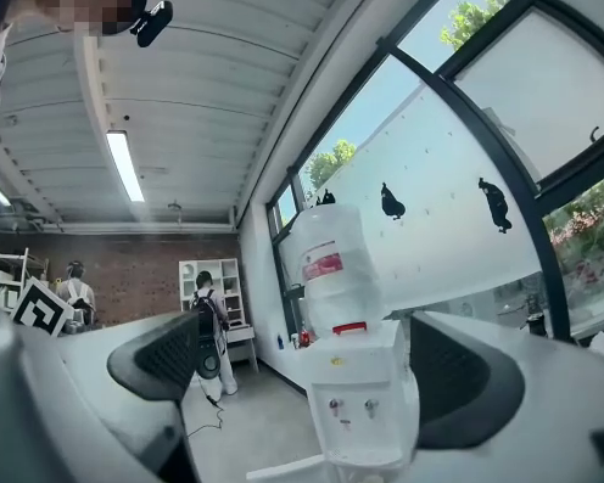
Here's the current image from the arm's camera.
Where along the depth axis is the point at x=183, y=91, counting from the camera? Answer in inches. About 49.3in from the camera.
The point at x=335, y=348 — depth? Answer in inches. The point at x=335, y=348 sits about 19.2in away.
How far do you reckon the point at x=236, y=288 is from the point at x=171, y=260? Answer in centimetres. Best guess: 142.4cm.
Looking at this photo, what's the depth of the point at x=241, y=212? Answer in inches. 136.6in, roughly.
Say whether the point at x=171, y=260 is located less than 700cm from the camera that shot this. yep
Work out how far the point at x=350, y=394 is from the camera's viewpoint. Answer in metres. The depth is 0.447m.
